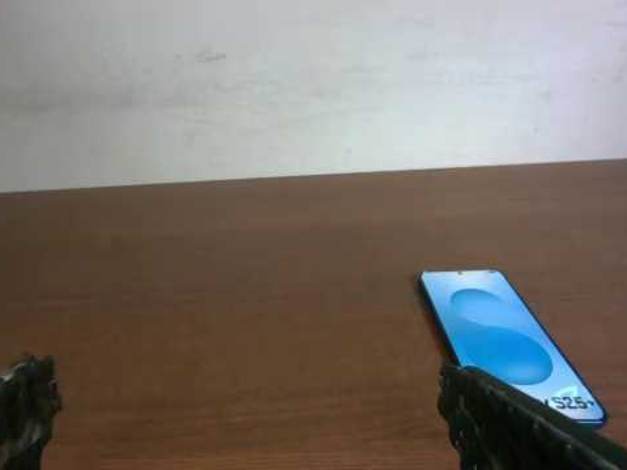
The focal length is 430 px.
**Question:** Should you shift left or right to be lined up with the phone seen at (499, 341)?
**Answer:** right

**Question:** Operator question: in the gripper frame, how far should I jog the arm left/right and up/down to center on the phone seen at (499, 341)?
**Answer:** Shift 0.182 m right and 0.139 m down.

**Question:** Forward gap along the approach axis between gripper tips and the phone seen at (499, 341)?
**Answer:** 0.180 m more.

